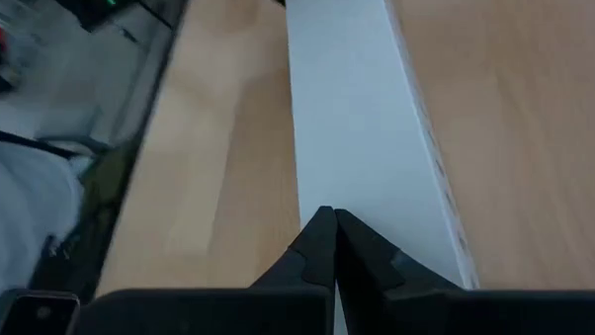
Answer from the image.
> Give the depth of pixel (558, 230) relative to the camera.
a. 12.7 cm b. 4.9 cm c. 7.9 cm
a
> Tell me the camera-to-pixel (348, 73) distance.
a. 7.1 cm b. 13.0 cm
b
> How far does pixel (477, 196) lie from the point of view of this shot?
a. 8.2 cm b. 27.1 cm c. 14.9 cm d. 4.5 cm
c
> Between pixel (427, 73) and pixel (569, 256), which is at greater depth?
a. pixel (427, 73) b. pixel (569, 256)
a
